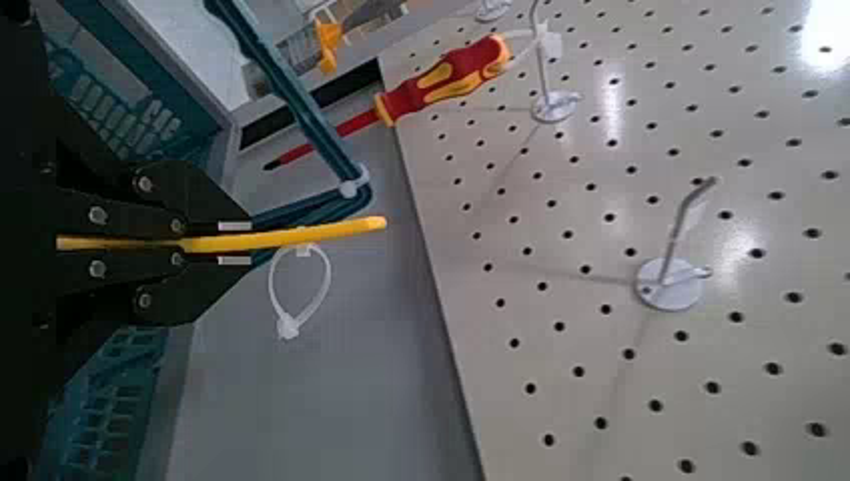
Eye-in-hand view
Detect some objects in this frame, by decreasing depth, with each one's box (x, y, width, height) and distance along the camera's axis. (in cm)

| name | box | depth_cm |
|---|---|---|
| metal pegboard hook | [529, 0, 52, 124] | 35.2 |
| white perforated pegboard | [397, 0, 453, 481] | 30.1 |
| white zip tie | [499, 20, 64, 50] | 29.7 |
| red yellow screwdriver | [265, 34, 246, 136] | 29.4 |
| metal pegboard hook | [635, 176, 83, 135] | 24.8 |
| white zip tie | [339, 162, 32, 36] | 23.2 |
| teal plastic basket | [34, 0, 187, 481] | 22.0 |

